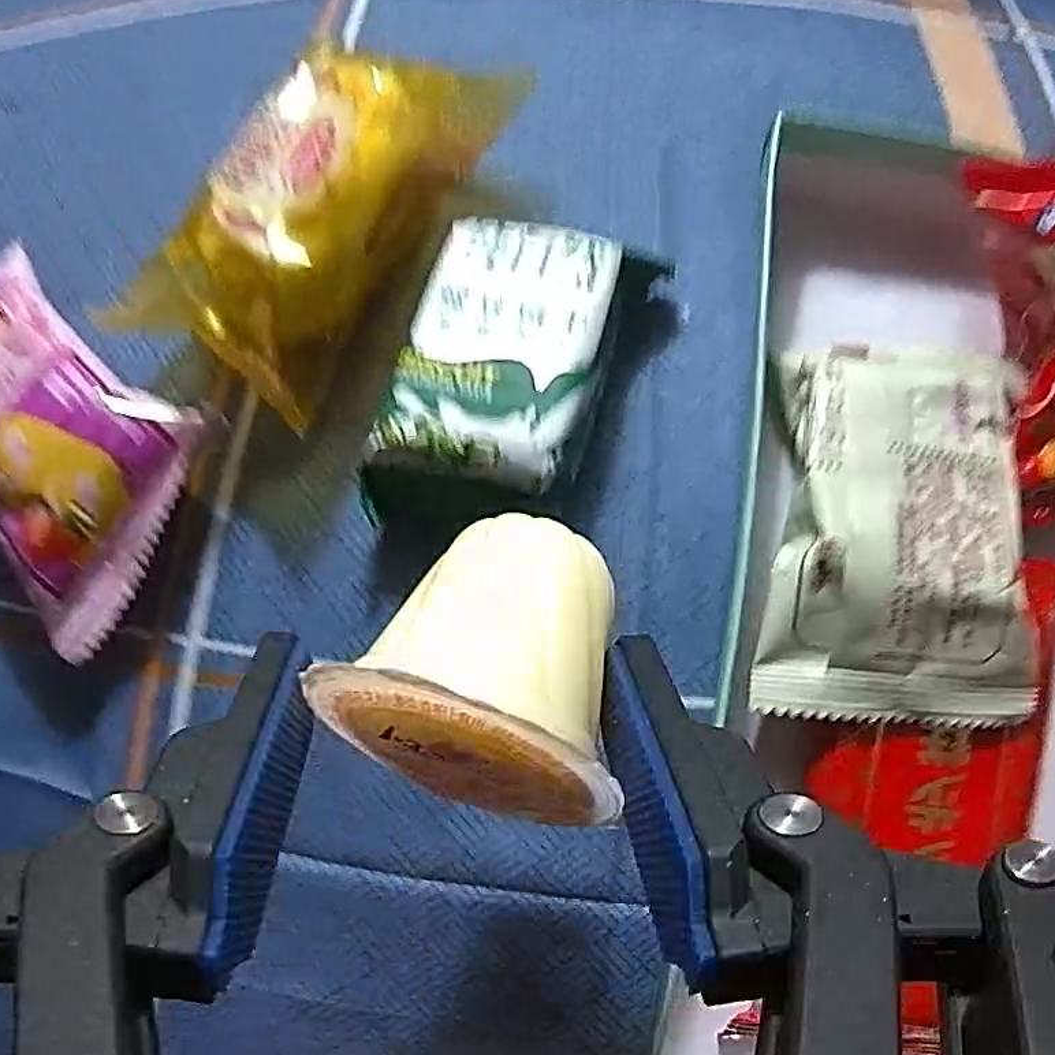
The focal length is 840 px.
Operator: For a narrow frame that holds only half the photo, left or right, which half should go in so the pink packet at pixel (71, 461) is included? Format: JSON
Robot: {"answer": "left"}
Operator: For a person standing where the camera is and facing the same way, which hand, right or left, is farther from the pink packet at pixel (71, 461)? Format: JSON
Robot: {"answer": "right"}
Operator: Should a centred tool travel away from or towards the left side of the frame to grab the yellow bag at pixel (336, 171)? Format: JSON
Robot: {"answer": "towards"}
